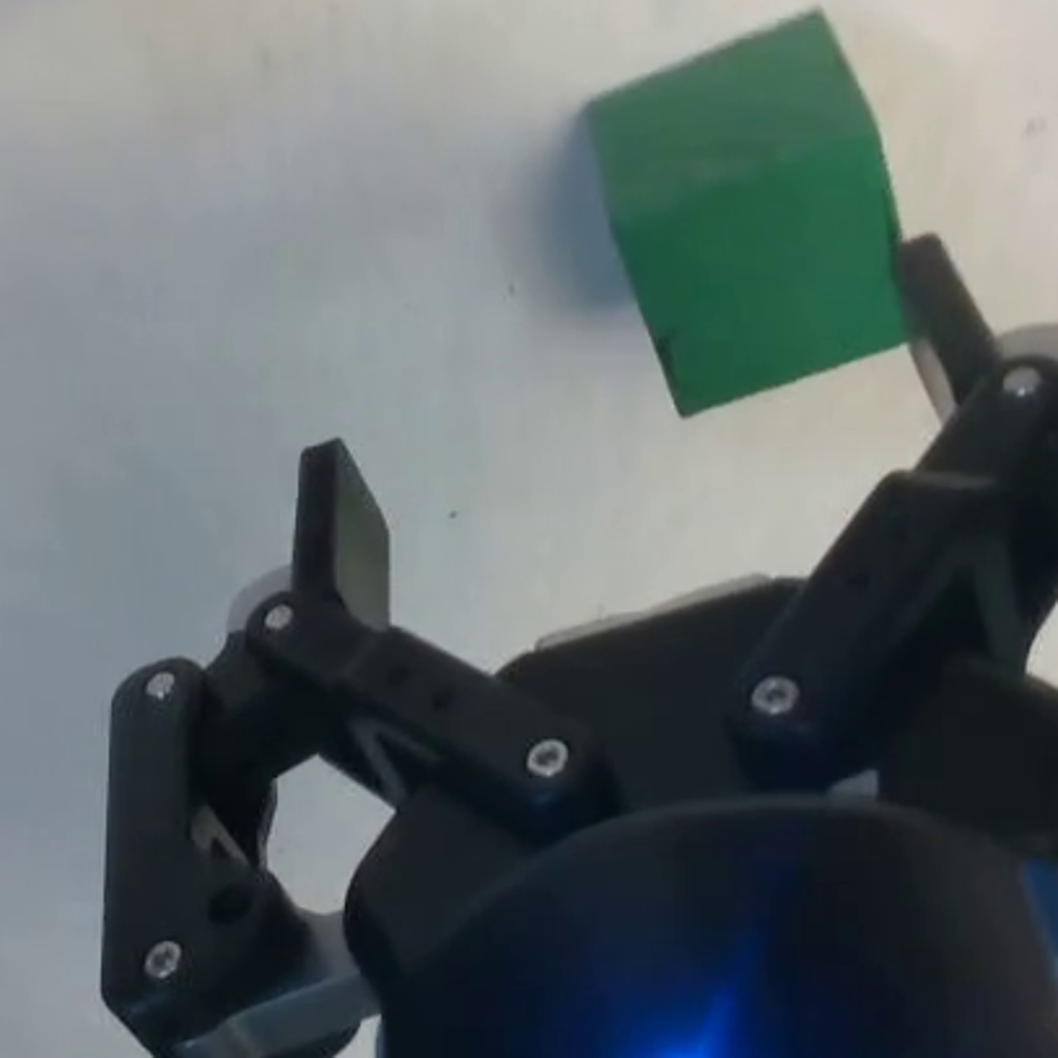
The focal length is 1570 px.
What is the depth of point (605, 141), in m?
0.314
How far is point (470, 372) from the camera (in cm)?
37.1
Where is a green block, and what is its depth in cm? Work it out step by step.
Position in the image: (750, 200)
Edge pixels: (703, 58), (810, 373)
Size in pixels = sqrt((810 - 703)**2 + (373 - 58)**2) = 333 px
Actual size ~ 6.6 cm
Depth = focal length * actual size / size in pixels = 1570 * 6.6 / 333 = 31.1 cm
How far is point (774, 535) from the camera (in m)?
0.404
